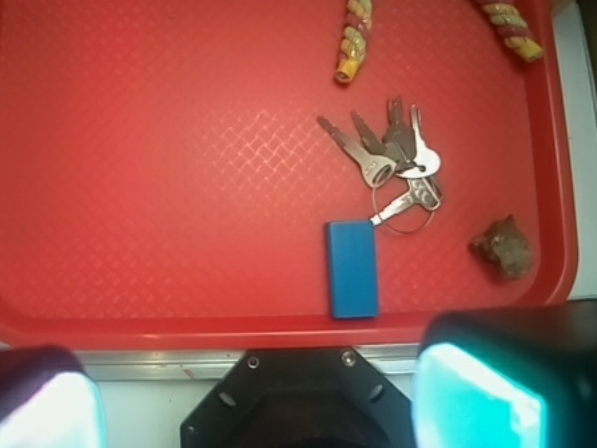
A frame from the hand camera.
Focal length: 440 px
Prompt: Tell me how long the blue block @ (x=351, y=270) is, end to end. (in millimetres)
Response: 62 millimetres

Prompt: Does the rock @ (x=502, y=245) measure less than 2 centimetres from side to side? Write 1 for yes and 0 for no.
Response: 0

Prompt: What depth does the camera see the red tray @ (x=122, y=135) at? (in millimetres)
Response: 294 millimetres

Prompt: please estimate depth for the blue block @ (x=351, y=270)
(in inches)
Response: 10.9 inches

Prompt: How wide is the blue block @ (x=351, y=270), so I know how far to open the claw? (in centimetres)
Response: 3.0 centimetres

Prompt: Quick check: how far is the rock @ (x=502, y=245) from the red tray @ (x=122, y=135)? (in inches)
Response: 10.0 inches

